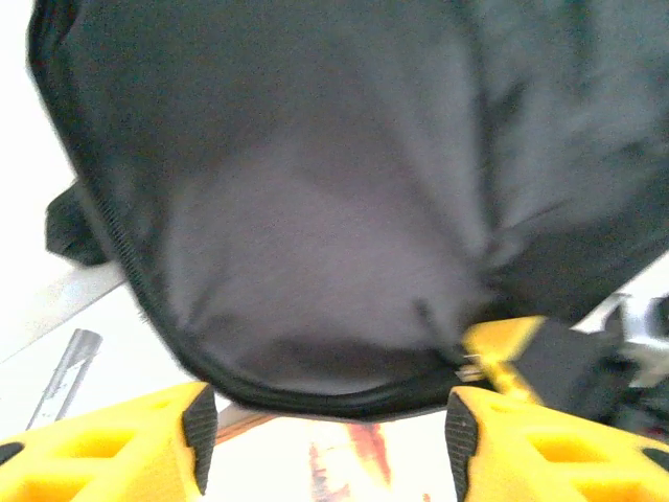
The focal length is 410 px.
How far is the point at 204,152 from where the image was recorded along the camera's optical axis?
0.673ft

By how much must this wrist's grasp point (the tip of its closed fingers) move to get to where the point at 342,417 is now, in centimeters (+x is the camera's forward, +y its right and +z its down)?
(14.3, 0.8, 6.0)

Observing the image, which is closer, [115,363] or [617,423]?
[617,423]

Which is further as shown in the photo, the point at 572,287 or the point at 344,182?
the point at 572,287

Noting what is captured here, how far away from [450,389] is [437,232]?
0.317 feet

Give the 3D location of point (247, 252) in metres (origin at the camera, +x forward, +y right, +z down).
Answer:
(0.212, -0.041, -0.001)

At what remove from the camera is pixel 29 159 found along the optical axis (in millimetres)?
215

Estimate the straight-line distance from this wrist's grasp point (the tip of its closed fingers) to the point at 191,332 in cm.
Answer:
13.4

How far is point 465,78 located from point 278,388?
0.200 metres

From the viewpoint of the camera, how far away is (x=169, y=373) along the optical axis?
0.781 ft

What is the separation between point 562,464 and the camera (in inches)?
2.37

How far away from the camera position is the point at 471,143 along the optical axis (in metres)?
0.234

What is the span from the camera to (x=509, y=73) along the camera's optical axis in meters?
0.239

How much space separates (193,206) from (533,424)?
0.179 m

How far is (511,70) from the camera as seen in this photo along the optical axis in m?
0.239

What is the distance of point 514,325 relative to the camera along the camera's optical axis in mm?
231

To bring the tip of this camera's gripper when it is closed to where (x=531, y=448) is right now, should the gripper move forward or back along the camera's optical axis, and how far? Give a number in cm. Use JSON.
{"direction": "back", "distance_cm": 2.9}

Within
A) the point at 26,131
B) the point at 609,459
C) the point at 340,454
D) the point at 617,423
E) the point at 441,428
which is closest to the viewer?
the point at 609,459

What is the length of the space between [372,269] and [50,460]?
0.598ft

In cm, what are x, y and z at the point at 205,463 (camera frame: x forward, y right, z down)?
(8.9, -2.7, 4.6)

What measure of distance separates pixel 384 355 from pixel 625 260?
0.619 ft

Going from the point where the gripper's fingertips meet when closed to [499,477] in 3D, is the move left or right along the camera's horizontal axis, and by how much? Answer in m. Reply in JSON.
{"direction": "right", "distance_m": 0.028}

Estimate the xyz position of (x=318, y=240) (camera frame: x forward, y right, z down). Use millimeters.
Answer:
(219, -5, -8)

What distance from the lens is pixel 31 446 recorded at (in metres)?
0.063

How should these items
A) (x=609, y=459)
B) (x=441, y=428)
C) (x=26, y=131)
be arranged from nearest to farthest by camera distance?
1. (x=609, y=459)
2. (x=26, y=131)
3. (x=441, y=428)

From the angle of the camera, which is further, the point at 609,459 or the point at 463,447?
the point at 463,447

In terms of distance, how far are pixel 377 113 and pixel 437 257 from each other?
0.286ft
